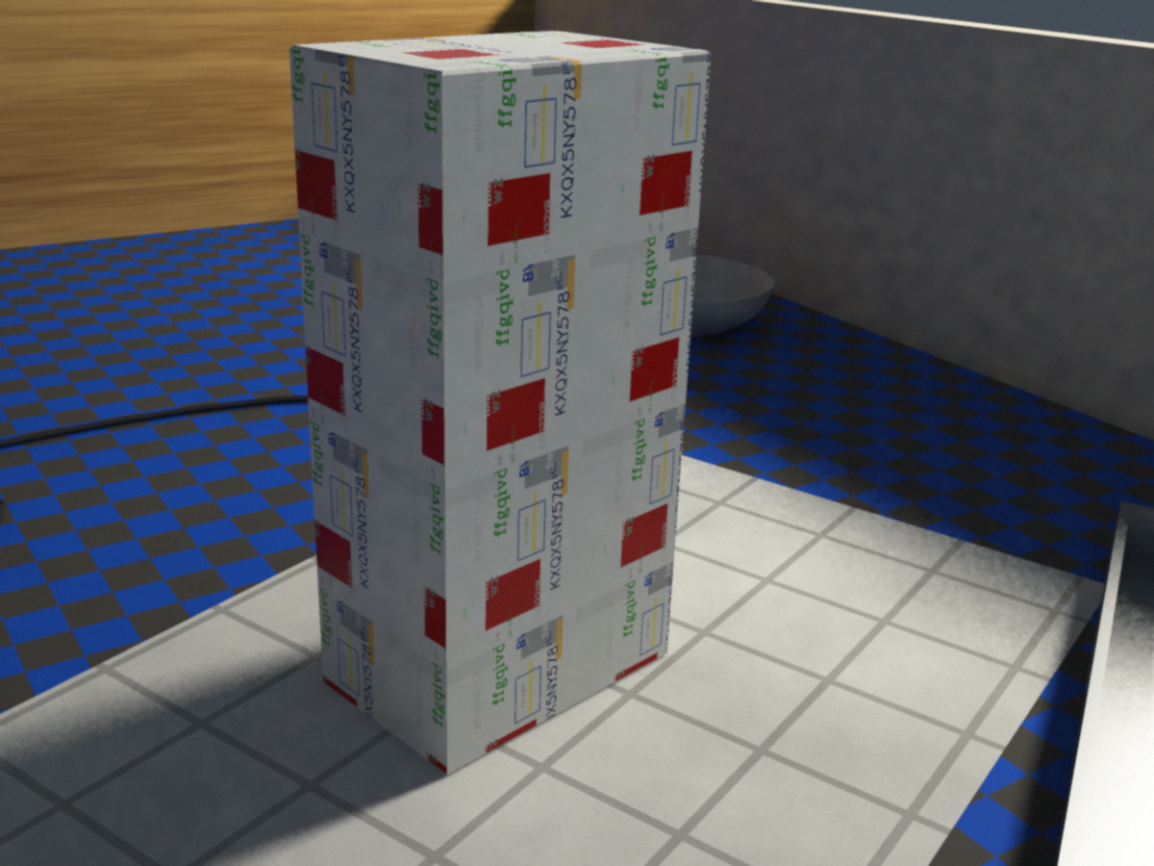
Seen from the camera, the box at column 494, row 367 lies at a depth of 299 mm.
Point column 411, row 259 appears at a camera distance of 286 mm.
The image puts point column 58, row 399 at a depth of 568 mm.
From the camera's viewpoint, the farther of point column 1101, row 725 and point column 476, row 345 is point column 1101, row 725.
